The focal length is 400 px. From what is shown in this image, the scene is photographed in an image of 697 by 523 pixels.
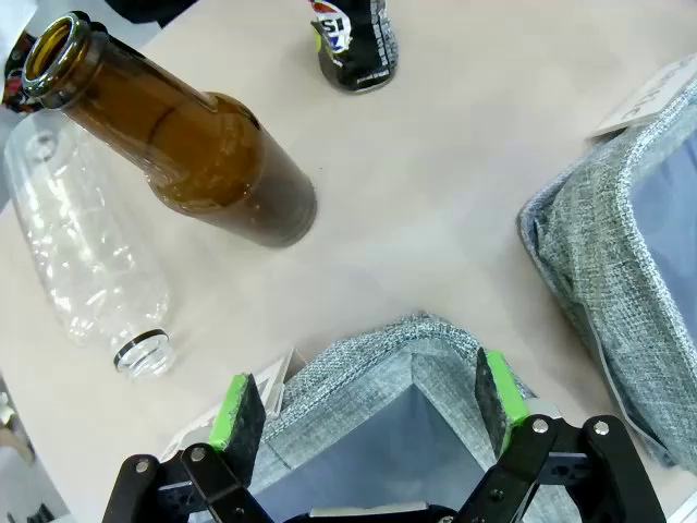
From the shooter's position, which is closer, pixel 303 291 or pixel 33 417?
pixel 303 291

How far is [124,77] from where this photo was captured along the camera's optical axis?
0.289 feet

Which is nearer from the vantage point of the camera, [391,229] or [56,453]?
[391,229]

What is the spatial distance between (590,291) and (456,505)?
0.16 m

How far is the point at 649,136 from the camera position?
0.12 m

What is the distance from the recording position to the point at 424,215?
242 mm

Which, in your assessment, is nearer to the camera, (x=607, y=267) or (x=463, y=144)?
(x=607, y=267)

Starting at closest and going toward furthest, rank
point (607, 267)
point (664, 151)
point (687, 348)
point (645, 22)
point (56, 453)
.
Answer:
point (687, 348) → point (607, 267) → point (664, 151) → point (645, 22) → point (56, 453)

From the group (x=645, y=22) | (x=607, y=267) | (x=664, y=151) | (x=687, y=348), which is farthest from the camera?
(x=645, y=22)

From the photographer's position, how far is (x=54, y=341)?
0.922 feet

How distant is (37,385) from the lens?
0.28 metres

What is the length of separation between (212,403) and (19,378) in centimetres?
24.3

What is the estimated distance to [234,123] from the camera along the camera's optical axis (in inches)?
5.55

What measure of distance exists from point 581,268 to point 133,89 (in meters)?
0.19

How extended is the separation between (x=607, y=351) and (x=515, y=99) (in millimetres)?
175

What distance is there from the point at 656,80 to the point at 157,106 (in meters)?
0.34

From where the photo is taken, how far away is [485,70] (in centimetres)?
24.5

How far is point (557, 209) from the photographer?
0.19m

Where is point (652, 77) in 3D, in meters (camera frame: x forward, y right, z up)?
(0.221, 0.242, 0.151)

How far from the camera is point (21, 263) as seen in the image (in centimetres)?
29.8

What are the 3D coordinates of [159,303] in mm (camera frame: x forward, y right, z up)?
(260, -136, -26)

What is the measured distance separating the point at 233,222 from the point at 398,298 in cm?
11.1

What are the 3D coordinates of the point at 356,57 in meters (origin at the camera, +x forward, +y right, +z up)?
(0.216, 0.004, 0.127)
